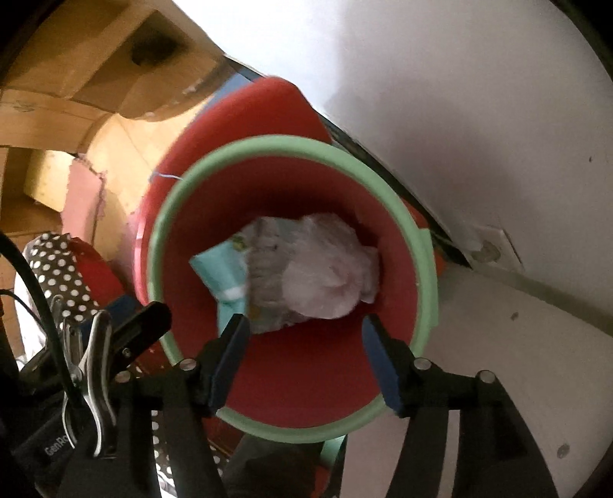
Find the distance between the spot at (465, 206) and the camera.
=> approximately 28.6 cm
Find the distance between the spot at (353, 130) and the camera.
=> approximately 41.8 cm
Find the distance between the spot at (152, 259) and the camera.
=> approximately 17.7 cm
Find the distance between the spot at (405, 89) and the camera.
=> approximately 18.3 cm
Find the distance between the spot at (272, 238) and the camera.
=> approximately 25.9 cm
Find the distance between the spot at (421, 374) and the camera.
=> approximately 6.8 cm
